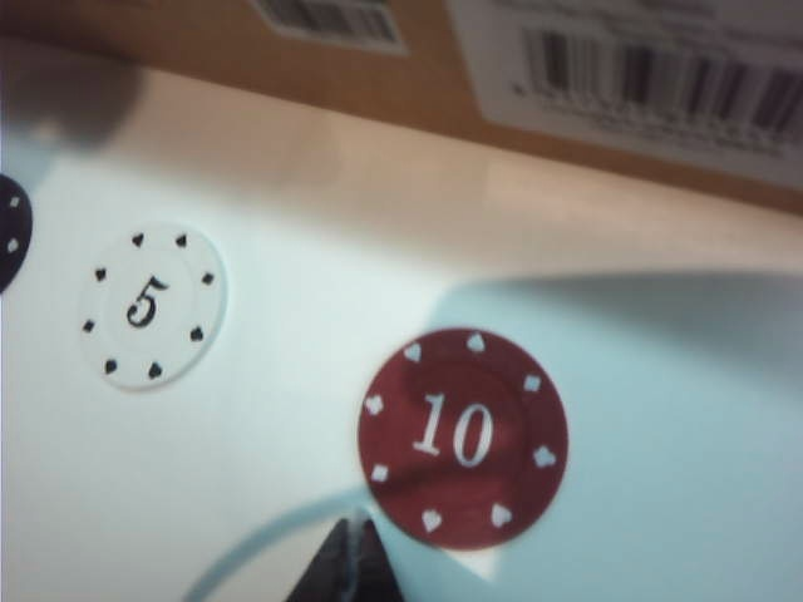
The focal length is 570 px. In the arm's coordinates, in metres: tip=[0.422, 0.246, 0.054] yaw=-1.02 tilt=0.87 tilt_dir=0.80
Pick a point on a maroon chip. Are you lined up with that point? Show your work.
Maroon chip: pixel (464, 435)
Going straight down, the gripper lands at: (375, 516)
Gap right in the image ≈ 0.017 m
Gap up in the image ≈ 0.014 m
Image right, in the arm's axes = (cos(yaw), sin(yaw)) = (cos(-1.02), sin(-1.02)) = (0.523, -0.852)
Image up, in the arm's axes = (-sin(yaw), cos(yaw)) = (0.852, 0.523)
Move = gap right * image right + gap up * image up = 0.017 * (0.523, -0.852) + 0.014 * (0.852, 0.523) = (0.021, -0.007) m
New position = tip + move = (0.422, 0.246) + (0.021, -0.007) = (0.443, 0.239) m
Length of the move = sqrt(0.021^2 + (-0.007)^2) = 0.022 m
Lined up (within 0.02 m)? 0.022 >= 0.02, so no
